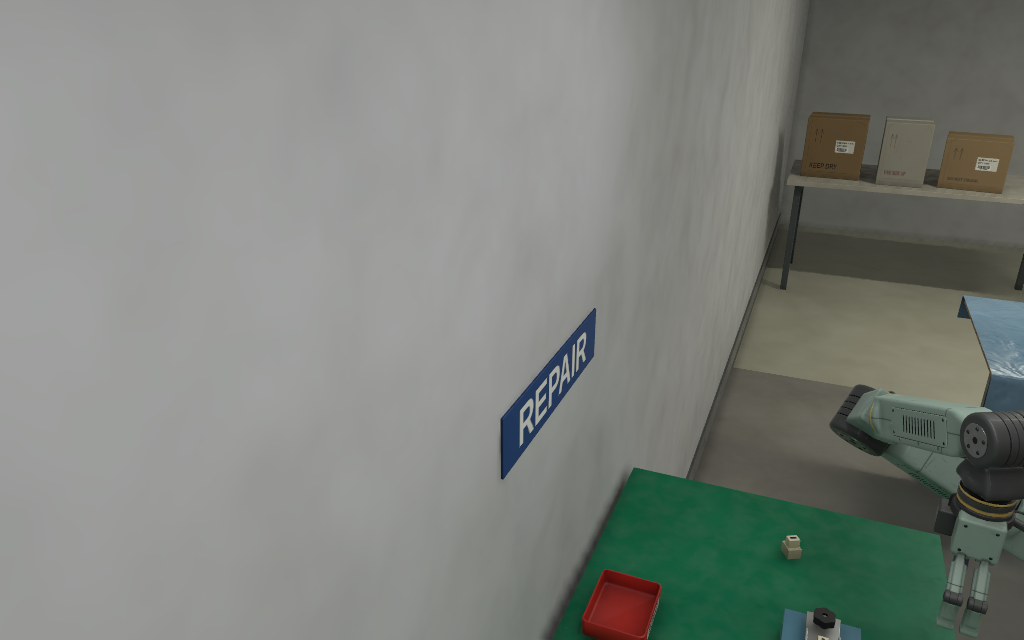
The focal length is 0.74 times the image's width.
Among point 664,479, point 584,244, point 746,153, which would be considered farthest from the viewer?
point 746,153

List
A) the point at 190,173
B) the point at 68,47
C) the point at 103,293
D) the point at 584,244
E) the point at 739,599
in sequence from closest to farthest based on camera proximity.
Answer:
the point at 68,47 → the point at 103,293 → the point at 190,173 → the point at 584,244 → the point at 739,599

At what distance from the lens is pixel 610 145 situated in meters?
1.228

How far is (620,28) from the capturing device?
1180 mm

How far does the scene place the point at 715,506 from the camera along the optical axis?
1.644m

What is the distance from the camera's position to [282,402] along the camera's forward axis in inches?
21.08

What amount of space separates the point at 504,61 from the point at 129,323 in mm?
517

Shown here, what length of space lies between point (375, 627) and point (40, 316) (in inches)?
18.69

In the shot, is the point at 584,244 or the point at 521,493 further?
the point at 584,244

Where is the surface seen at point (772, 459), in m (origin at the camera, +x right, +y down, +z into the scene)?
(1.113, 0.596, 3.247)

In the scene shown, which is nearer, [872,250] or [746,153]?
[746,153]

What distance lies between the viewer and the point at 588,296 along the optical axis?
48.90 inches

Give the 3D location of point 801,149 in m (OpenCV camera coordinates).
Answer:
(2.423, -1.427, 6.362)

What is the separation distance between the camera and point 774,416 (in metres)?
3.582

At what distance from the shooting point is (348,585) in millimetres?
660

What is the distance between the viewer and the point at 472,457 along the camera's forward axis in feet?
2.888

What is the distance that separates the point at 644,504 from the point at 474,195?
1.071 m

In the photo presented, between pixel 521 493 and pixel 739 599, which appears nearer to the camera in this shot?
pixel 521 493

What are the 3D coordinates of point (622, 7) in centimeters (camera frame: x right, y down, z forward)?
(17.1, -48.2, 117.3)

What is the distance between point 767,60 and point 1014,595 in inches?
93.00

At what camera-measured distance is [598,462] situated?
1494mm

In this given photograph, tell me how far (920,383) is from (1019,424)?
3.351 metres

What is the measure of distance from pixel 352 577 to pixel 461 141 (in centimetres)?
41.3
